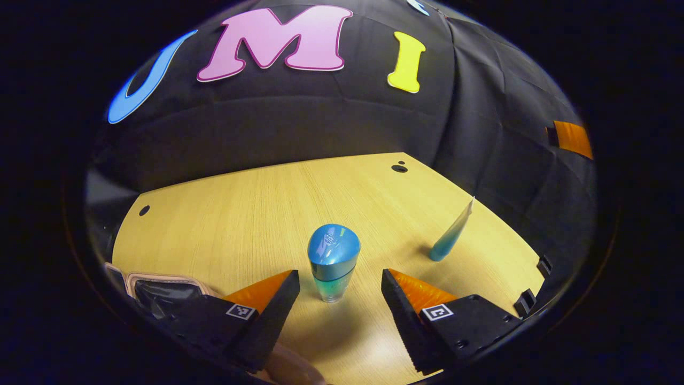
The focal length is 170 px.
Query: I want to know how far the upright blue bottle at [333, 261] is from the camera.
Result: About 3.9 inches
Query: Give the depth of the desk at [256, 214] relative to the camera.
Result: About 12.8 inches
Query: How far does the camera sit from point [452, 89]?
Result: About 20.6 inches
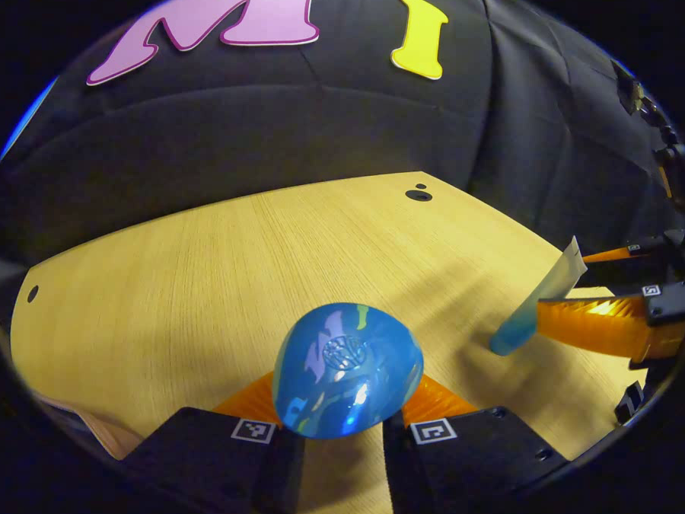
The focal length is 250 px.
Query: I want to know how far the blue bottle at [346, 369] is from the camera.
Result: About 3.0 inches
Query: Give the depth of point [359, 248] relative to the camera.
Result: About 12.7 inches
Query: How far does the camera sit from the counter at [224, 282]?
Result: About 10.2 inches
